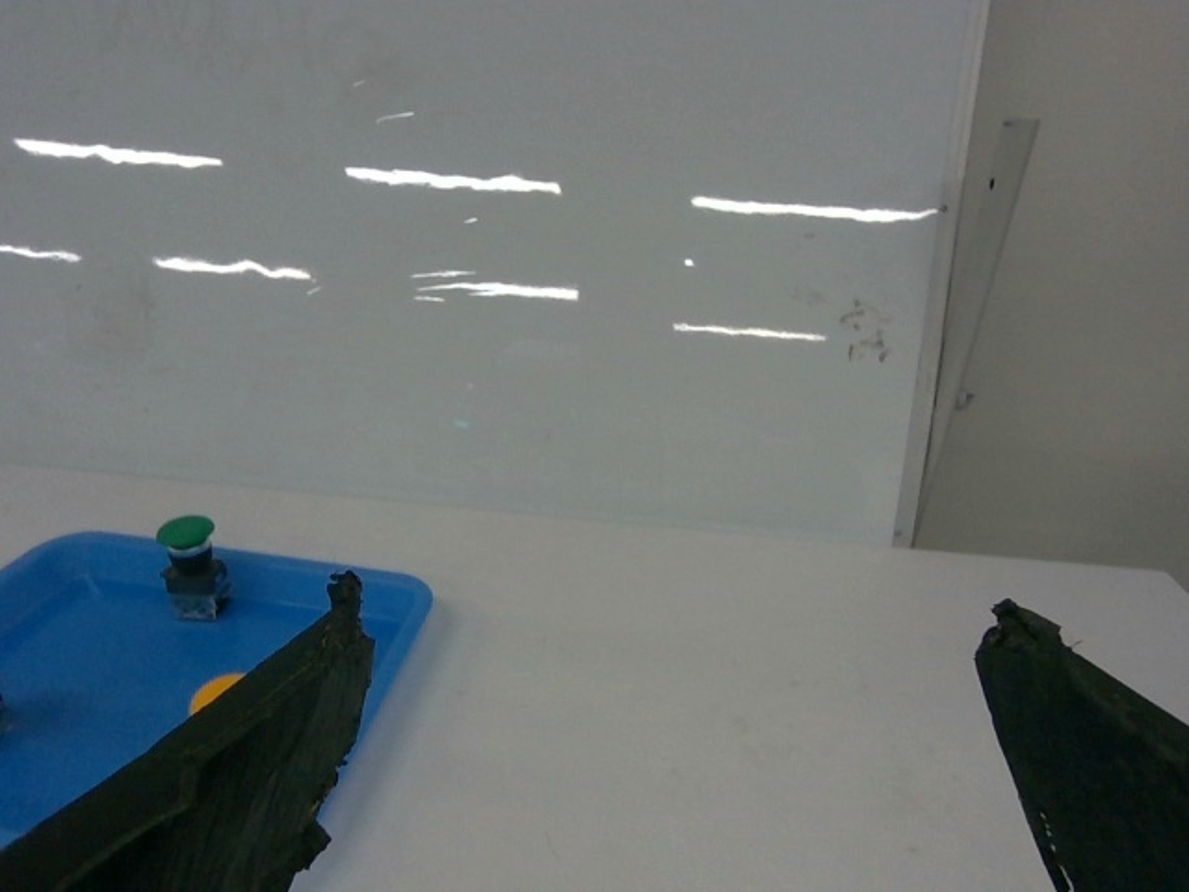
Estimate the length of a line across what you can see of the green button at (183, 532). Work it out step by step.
Physical size ≈ 3.7 cm
Opposite edges: (158, 532), (210, 532)
Size in pixels = 210 − 158 = 52 px
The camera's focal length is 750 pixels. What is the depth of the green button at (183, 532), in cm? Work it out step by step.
Depth = focal length × physical size / size in pixels = 750 × 3.7 / 52 = 53.4 cm
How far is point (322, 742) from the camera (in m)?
0.088
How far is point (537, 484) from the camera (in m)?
0.758
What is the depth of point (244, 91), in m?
0.713
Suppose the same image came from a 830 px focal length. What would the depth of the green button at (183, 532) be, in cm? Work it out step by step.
Depth = focal length × physical size / size in pixels = 830 × 3.7 / 52 = 59.1 cm
